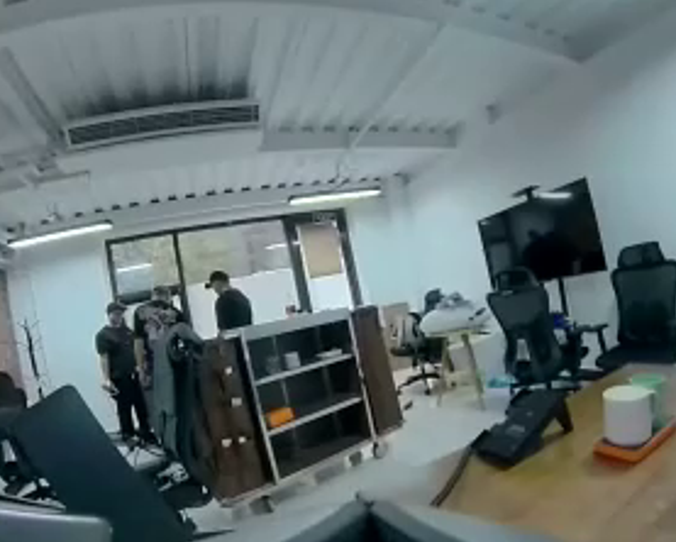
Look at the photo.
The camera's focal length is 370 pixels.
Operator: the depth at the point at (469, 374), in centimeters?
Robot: 334 cm
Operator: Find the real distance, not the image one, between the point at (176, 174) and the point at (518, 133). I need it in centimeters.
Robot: 340 cm
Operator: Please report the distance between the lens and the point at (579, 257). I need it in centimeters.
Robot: 235 cm
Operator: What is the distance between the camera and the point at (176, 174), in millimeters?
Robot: 3764 mm
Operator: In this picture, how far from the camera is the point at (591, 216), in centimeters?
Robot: 222 cm
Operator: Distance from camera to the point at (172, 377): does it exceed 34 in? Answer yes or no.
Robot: yes
